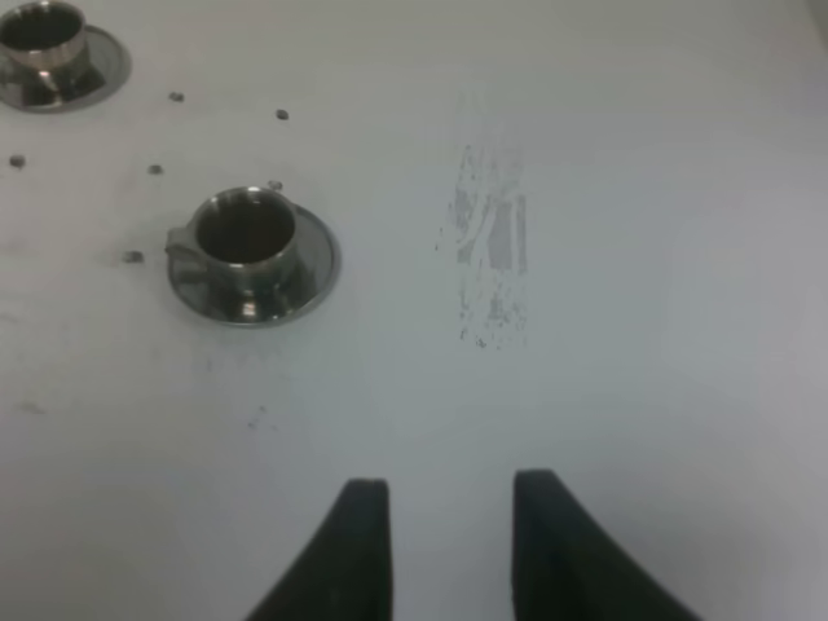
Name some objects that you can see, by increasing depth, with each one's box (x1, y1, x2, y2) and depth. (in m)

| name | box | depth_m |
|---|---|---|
| metal cup | [166, 186, 298, 298] | 0.435 |
| metal saucer | [168, 206, 340, 327] | 0.449 |
| metal cup | [0, 0, 100, 98] | 0.530 |
| metal saucer | [0, 26, 131, 113] | 0.552 |

